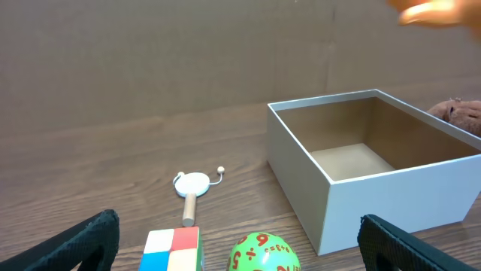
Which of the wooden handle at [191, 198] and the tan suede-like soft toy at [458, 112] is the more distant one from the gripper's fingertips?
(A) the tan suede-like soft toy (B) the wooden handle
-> (A) the tan suede-like soft toy
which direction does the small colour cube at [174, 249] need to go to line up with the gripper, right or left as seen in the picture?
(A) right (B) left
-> (A) right
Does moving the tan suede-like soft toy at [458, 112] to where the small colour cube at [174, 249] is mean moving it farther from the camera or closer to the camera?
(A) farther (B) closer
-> (B) closer
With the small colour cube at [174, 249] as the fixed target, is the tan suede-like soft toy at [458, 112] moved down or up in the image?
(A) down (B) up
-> (A) down
